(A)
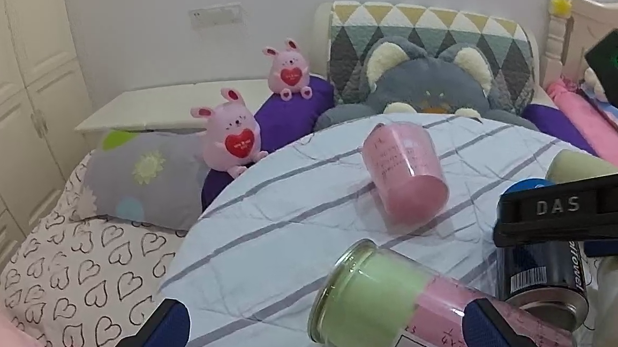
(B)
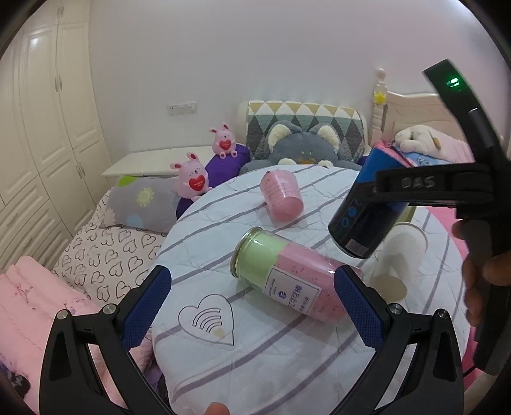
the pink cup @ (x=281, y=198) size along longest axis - 8.7 centimeters
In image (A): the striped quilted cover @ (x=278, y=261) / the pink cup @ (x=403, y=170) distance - 11.6 centimeters
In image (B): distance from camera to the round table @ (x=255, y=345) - 16.5 centimeters
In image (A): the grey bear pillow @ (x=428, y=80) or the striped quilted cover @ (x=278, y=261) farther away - The grey bear pillow
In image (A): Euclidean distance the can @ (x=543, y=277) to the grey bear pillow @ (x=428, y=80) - 75.4 centimeters
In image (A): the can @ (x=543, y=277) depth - 15.2 centimeters
